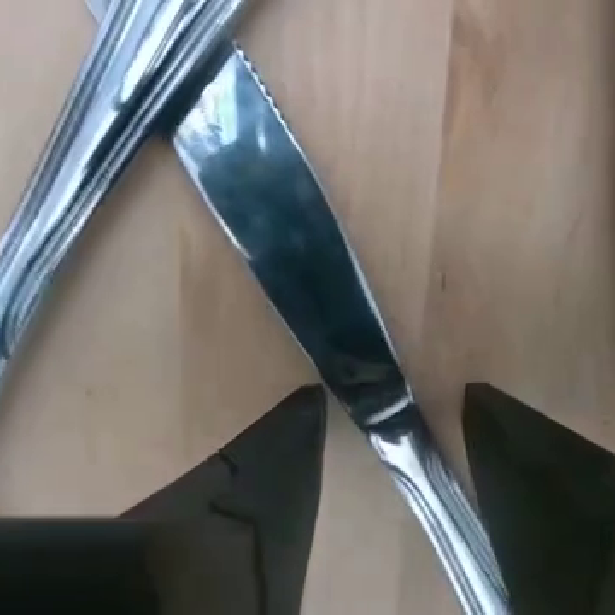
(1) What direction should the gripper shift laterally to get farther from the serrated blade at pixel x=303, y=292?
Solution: right
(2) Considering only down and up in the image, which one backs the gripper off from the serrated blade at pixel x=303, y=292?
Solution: down
